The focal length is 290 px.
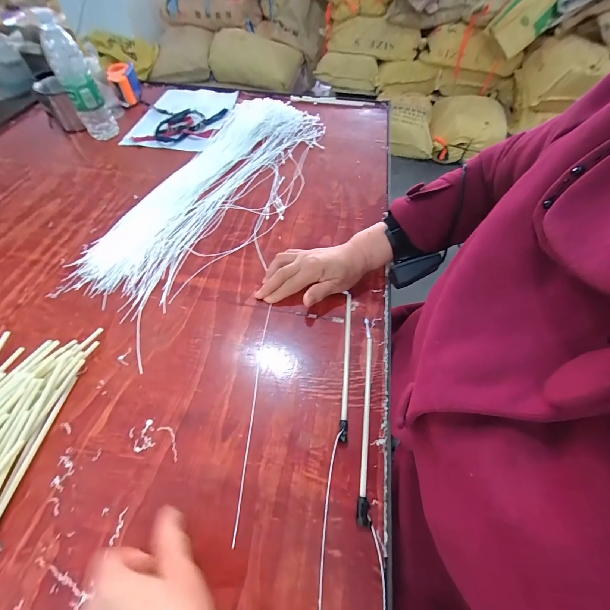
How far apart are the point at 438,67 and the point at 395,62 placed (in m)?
0.30

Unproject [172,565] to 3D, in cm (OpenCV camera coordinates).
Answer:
(-9.9, 19.3, 21.9)

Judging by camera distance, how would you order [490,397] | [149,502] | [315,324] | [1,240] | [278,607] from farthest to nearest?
[1,240] > [315,324] > [149,502] > [278,607] > [490,397]

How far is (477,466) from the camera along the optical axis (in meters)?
0.16

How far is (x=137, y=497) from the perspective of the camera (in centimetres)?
29.3

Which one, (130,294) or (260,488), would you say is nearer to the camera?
(260,488)

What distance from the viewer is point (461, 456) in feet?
0.55

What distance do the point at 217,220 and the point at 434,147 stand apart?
1705 mm

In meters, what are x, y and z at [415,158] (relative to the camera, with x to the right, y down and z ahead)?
(0.662, -0.893, 1.756)

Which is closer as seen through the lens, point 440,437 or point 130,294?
point 440,437

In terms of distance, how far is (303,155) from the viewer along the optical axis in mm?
620

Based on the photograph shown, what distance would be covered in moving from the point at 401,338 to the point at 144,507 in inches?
13.83

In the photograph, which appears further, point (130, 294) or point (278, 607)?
point (130, 294)

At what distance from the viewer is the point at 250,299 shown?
42.3 cm

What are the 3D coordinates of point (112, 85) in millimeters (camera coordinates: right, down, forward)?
(-475, -540, 685)

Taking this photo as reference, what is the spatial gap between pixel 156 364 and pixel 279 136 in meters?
0.56

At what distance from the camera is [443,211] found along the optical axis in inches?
14.96

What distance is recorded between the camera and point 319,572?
0.890 feet

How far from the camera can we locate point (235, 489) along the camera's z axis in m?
0.30

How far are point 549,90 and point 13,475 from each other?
2.52 metres

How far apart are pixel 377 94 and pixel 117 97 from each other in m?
1.93

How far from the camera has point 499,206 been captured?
0.22 m

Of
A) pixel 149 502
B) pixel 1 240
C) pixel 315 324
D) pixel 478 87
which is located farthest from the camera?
pixel 478 87
